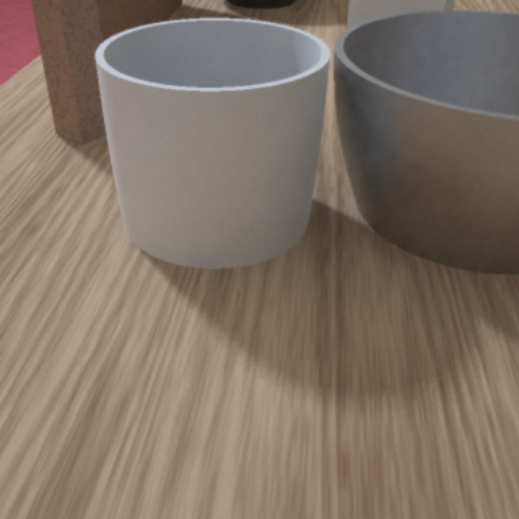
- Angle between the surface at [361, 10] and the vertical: 0 deg
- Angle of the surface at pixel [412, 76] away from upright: 13 deg
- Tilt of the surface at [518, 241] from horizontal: 72 deg
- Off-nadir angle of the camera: 54 deg
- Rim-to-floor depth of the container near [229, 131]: 2.9 inches
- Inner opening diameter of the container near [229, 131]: 3.5 inches
